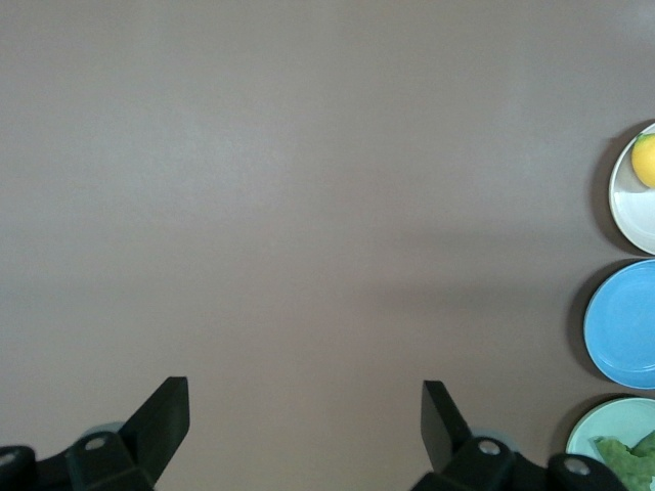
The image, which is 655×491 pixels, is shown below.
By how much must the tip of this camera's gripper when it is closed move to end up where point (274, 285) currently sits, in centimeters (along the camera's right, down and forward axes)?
(-7.2, -0.9, 42.1)

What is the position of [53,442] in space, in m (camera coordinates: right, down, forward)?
(-0.435, 0.302, 0.617)

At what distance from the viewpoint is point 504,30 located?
54.0 centimetres

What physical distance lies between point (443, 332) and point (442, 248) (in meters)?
0.129

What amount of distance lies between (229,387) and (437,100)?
1.707 ft

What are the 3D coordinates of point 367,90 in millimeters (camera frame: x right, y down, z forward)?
(52, -222, 550)

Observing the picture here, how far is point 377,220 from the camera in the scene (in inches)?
22.56

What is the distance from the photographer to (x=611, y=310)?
0.581 m

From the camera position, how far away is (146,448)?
11.7 cm

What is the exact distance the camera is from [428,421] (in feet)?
0.457

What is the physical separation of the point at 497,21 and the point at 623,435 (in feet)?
2.107

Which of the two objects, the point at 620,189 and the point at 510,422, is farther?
the point at 510,422

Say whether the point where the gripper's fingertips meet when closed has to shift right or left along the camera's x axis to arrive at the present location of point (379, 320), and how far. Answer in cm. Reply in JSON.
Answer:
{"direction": "right", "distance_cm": 8.3}

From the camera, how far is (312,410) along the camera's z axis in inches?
24.01

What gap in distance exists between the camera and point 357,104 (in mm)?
553

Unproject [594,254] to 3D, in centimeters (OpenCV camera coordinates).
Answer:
(38.8, 0.6, 57.9)

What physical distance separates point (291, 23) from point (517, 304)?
51.6 cm

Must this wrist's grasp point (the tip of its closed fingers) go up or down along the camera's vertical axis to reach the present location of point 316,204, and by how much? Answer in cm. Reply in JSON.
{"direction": "up", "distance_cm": 12.8}

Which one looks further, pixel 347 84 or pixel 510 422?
pixel 510 422

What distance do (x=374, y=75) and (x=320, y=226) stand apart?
223 millimetres

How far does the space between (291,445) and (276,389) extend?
0.314 feet

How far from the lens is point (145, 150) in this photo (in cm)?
56.1

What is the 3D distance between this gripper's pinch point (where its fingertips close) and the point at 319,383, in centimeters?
46.2

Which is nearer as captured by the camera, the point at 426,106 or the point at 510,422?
the point at 426,106

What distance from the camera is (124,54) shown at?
1.786ft
